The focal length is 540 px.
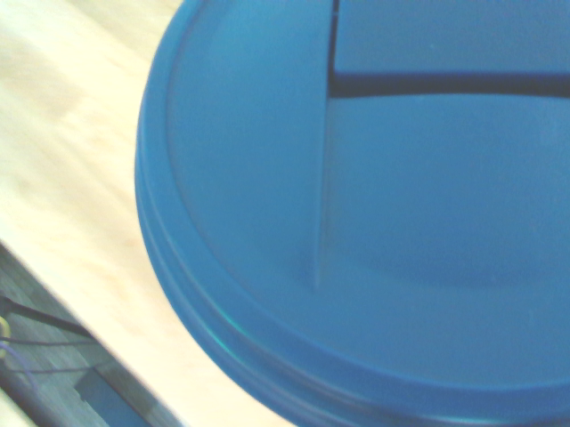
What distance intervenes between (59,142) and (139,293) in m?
0.162

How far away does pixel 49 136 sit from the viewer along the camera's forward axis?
0.487 m

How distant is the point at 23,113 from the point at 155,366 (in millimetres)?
266

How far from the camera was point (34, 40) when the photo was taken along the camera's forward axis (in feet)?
1.705

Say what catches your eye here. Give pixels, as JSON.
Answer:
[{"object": "dark blue lid", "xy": [374, 204]}]

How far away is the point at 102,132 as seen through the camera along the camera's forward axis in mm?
480

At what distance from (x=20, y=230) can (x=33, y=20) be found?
0.702 ft

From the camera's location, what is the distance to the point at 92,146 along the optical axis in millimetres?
478

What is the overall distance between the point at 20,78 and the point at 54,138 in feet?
0.252

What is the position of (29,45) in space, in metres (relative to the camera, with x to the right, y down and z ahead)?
(-0.243, -0.161, 0.519)

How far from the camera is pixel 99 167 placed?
1.546 ft

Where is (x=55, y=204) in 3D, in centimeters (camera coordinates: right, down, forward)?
(-19.5, -0.9, 46.3)

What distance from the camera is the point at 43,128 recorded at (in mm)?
490

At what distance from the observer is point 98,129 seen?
0.482 m

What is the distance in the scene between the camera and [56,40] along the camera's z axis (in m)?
0.515
